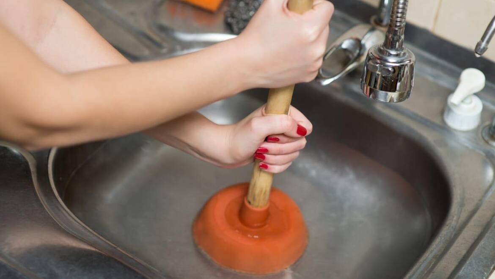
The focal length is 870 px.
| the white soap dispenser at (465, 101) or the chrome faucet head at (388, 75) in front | the chrome faucet head |
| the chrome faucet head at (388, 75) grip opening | 5.4 cm |
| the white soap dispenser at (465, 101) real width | 4.3 cm |
